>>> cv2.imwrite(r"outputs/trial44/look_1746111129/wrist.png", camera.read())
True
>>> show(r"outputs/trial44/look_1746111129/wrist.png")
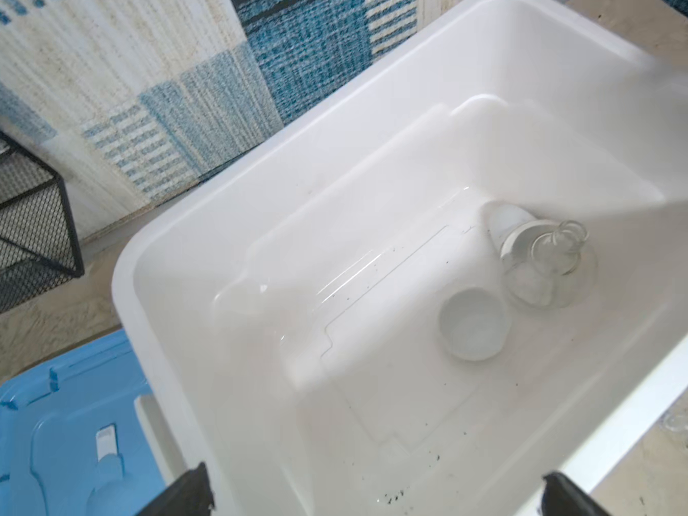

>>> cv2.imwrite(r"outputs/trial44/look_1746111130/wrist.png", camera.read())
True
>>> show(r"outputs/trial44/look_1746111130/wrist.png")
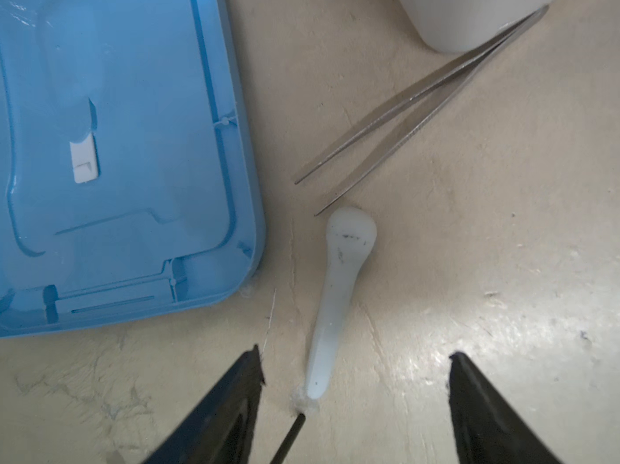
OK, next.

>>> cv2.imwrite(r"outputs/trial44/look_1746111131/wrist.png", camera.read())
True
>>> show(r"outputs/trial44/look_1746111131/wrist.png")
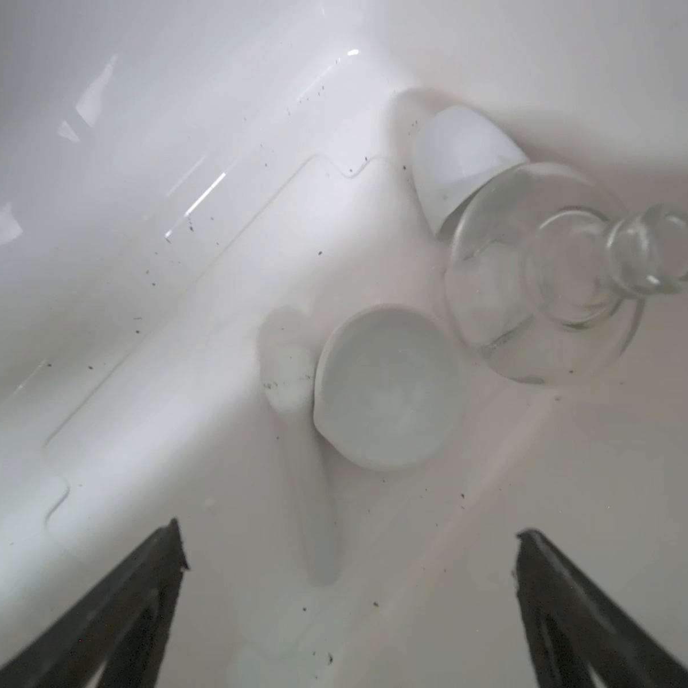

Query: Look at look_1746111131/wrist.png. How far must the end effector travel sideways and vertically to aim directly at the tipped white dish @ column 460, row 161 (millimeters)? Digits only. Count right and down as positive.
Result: 44, -77
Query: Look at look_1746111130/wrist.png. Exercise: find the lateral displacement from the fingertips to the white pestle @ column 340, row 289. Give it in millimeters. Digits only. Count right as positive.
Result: -5
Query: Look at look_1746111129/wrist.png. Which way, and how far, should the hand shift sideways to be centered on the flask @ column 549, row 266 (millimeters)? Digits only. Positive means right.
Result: 147
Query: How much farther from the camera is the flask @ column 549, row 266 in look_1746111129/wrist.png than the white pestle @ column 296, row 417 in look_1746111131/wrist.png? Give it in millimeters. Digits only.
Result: 121
